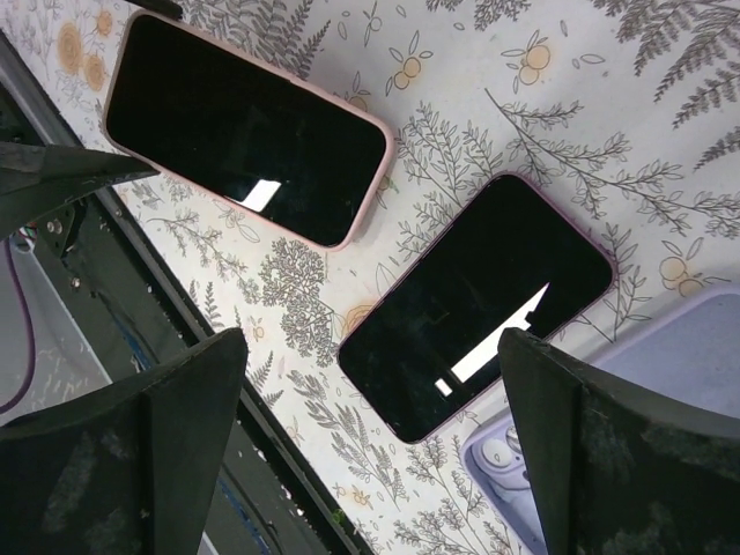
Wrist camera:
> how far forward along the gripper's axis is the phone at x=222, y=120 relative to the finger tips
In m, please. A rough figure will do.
0.13 m
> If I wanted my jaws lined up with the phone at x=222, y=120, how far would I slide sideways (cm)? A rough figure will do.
Left by 8 cm
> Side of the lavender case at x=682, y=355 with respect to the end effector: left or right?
Right
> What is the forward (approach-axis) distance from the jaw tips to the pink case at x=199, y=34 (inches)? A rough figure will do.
6 in
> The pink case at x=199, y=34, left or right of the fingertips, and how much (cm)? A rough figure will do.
Left by 9 cm
